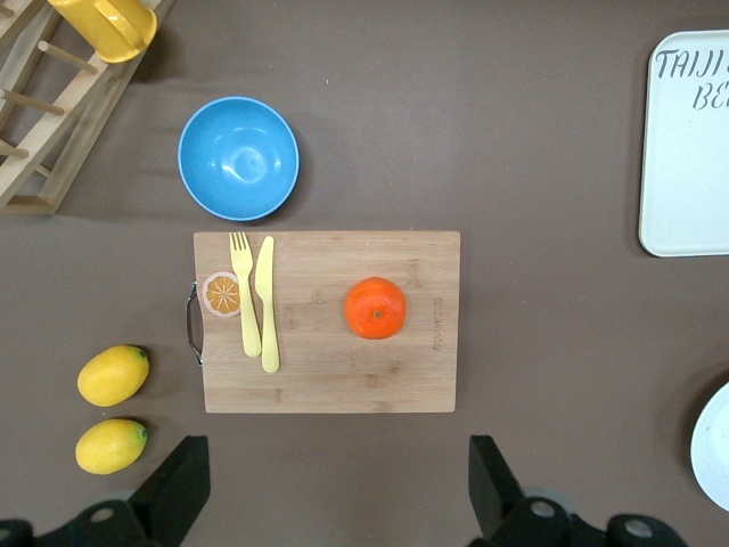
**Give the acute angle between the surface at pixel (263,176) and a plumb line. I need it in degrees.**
81

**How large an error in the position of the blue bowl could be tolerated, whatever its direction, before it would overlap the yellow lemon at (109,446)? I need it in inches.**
11.5

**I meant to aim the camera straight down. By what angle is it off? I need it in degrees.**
8

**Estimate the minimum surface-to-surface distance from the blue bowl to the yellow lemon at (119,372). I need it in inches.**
7.8

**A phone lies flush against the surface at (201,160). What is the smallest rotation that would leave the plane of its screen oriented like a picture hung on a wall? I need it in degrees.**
41

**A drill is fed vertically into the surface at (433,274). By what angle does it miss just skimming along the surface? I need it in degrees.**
89

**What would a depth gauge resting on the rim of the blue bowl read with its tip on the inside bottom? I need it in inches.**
1.6

